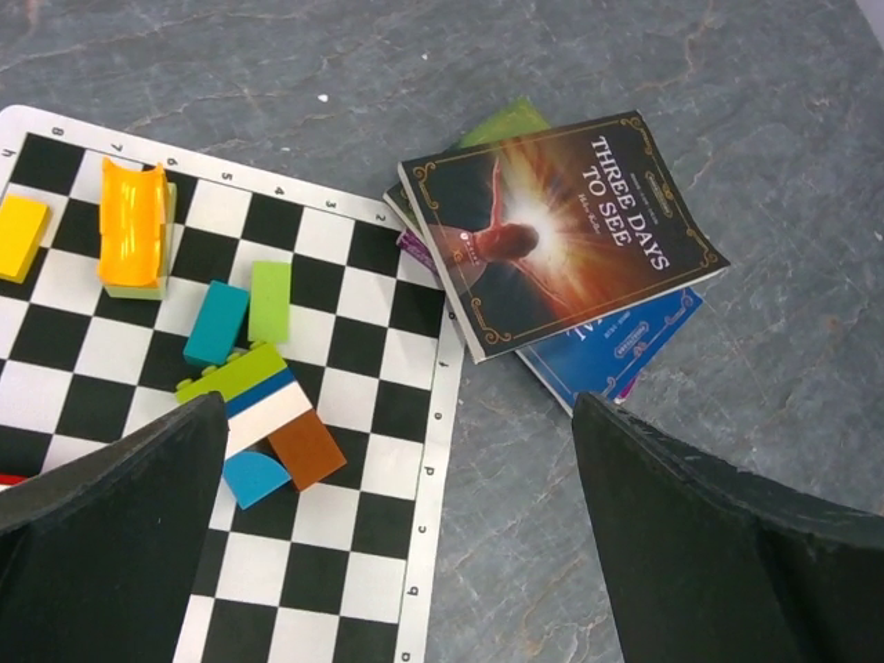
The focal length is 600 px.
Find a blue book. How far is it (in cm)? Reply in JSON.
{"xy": [586, 359], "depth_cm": 40.9}
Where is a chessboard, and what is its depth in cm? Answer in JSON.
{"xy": [37, 366], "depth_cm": 35.3}
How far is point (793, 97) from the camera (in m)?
0.59
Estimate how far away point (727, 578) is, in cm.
7.9
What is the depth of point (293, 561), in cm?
35.9
